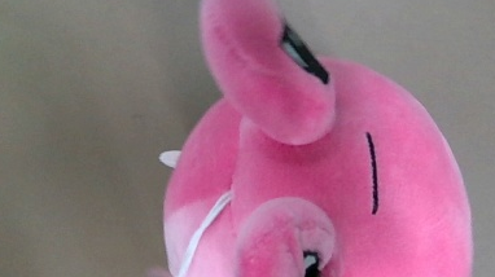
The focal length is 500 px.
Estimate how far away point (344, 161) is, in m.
0.174
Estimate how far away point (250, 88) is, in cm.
15.1
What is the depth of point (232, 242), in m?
0.176
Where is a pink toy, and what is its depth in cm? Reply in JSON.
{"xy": [318, 157], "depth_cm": 17.1}
